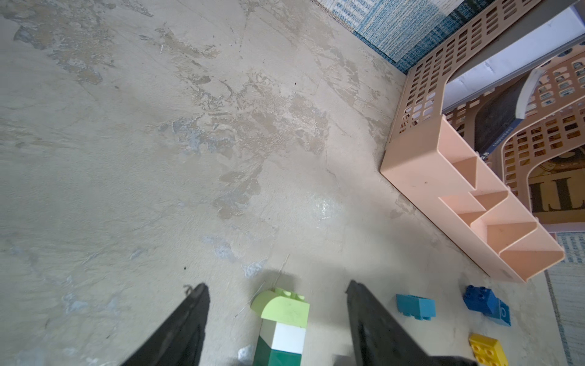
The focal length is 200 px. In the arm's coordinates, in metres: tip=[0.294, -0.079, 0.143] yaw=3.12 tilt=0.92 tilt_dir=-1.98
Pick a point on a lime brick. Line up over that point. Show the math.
Lime brick: at (285, 309)
Spot straight below the gripper: (227, 276)
Error right in the image ≈ 0.049 m
Error up in the image ≈ -0.025 m
Image right, in the arm's axes = (cos(yaw), sin(yaw)) = (cos(3.12), sin(3.12)) = (-1.000, 0.022)
Image up, in the arm's axes = (-sin(yaw), cos(yaw)) = (-0.022, -1.000)
Move = error right × image right + error up × image up = 0.049 × (-1.000, 0.022) + (-0.025) × (-0.022, -1.000) = (-0.048, 0.026) m
Target = tip + move = (0.294, -0.079) + (-0.048, 0.026) = (0.246, -0.053) m
Distance to move = √((-0.048)² + 0.026²) = 0.055 m
Already lined up (within 0.02 m)? 0.055 ≥ 0.02, so no
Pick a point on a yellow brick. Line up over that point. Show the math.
Yellow brick: at (487, 350)
Spot straight below the gripper: (227, 276)
Error right in the image ≈ 0.381 m
Error up in the image ≈ -0.102 m
Image right, in the arm's axes = (cos(yaw), sin(yaw)) = (cos(3.12), sin(3.12)) = (-1.000, 0.022)
Image up, in the arm's axes = (-sin(yaw), cos(yaw)) = (-0.022, -1.000)
Move = error right × image right + error up × image up = 0.381 × (-1.000, 0.022) + (-0.102) × (-0.022, -1.000) = (-0.379, 0.110) m
Target = tip + move = (0.294, -0.079) + (-0.379, 0.110) = (-0.085, 0.031) m
Distance to move = √((-0.379)² + 0.110²) = 0.395 m
Already lined up (within 0.02 m)? 0.395 ≥ 0.02, so no
